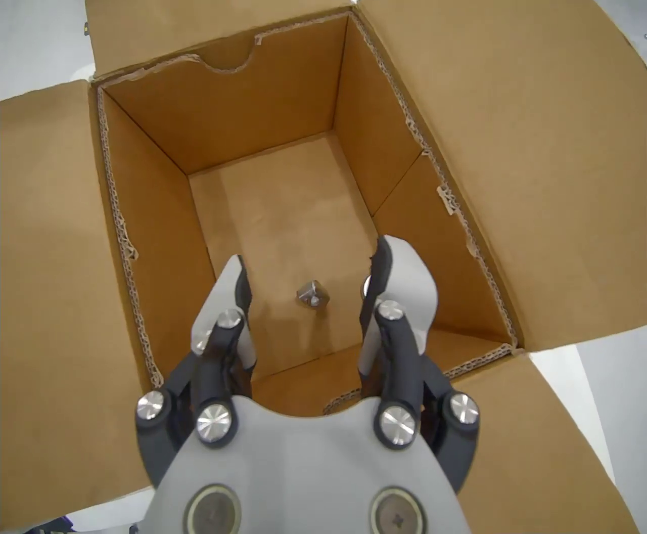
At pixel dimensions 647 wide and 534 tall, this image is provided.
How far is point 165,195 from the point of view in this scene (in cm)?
24.6

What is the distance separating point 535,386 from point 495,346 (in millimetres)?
30

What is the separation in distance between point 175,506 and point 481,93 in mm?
236

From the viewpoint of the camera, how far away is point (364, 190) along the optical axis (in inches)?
12.55

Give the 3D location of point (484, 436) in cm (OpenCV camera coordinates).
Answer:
(9.7, 10.0, 12.5)

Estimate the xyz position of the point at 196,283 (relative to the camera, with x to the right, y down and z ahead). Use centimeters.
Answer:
(-12.3, 2.6, 25.2)

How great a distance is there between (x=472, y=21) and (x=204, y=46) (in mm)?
204

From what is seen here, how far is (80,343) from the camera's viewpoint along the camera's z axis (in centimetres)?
13.9

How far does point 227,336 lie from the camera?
8.2cm

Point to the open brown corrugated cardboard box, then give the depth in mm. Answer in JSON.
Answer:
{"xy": [150, 125], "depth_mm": 233}

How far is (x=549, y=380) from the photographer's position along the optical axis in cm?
28.5

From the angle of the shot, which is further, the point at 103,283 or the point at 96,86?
the point at 96,86

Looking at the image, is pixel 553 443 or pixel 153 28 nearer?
pixel 553 443

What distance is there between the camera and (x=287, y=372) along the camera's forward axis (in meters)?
0.279

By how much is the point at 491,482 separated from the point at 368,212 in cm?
28.0

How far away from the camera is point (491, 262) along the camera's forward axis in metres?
0.153

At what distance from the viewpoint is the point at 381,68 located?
0.187 meters
